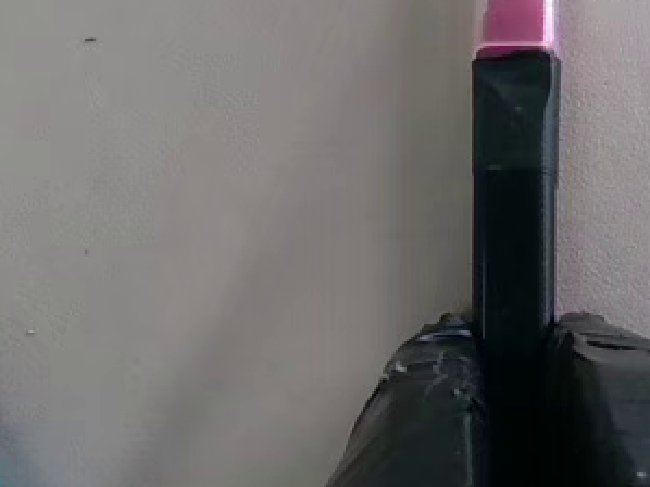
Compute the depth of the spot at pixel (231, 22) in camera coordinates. I'd say 11.6 cm.
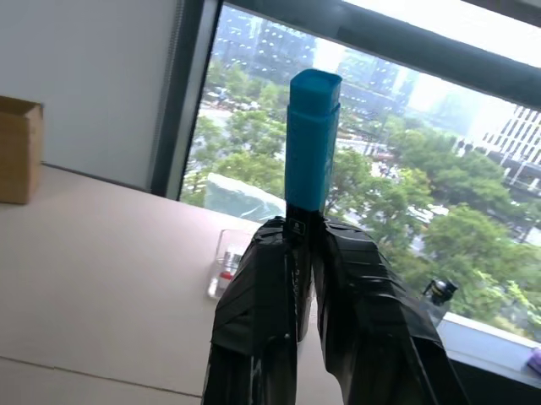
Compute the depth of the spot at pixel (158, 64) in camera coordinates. I'd say 75.4 cm.
